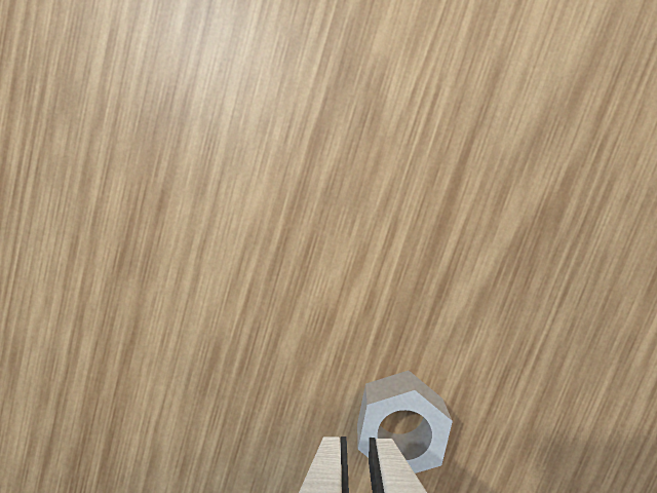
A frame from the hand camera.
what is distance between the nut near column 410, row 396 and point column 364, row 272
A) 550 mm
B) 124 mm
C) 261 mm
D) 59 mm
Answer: D
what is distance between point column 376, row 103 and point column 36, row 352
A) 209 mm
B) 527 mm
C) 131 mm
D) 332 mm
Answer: A
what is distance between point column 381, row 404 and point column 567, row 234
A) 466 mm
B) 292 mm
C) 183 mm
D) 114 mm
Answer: D
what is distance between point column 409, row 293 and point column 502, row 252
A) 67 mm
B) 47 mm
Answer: B
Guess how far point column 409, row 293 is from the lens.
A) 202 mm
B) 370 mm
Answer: A
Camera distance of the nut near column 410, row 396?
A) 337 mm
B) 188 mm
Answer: B
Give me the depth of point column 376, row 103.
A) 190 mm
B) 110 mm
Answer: A
